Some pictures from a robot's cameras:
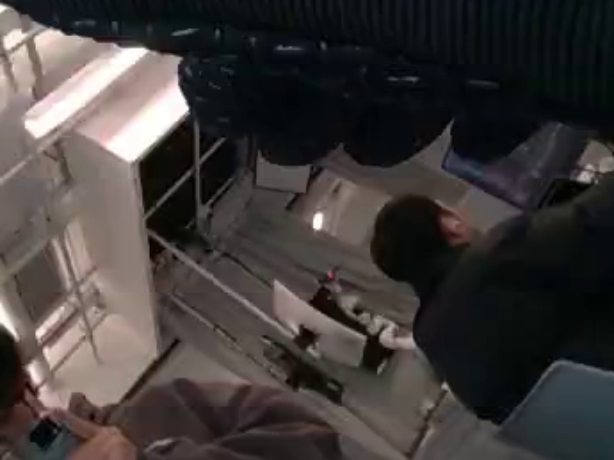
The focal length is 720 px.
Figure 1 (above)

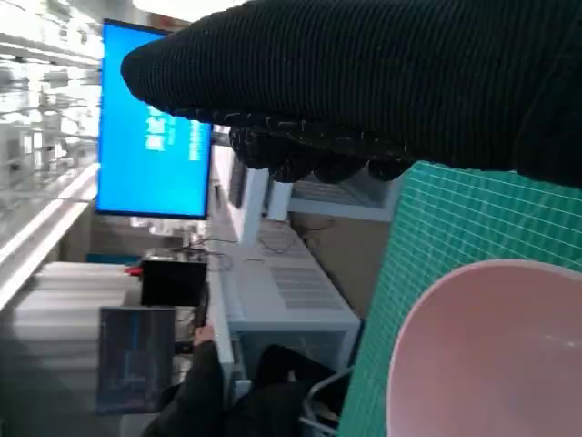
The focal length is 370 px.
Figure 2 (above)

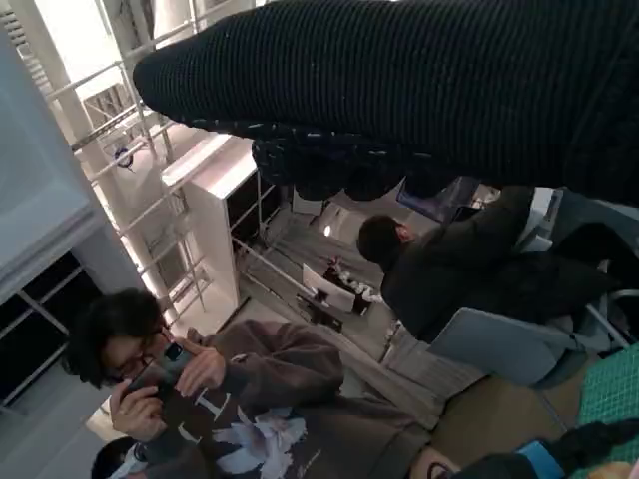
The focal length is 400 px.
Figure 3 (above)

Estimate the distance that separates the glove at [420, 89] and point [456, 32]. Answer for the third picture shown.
10mm.
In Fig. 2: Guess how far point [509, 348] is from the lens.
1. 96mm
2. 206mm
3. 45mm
2. 206mm
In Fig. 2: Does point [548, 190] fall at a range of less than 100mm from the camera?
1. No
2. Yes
1. No
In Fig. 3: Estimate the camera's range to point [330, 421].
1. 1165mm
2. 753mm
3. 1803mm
2. 753mm
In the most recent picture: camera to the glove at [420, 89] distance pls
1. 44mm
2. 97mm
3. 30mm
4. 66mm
4. 66mm
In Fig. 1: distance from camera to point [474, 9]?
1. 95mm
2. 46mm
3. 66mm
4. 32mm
3. 66mm
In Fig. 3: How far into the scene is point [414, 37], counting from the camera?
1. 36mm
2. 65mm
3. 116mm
2. 65mm
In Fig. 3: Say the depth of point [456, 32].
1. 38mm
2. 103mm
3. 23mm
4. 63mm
4. 63mm
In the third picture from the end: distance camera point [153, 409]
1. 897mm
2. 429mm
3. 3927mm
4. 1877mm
1. 897mm
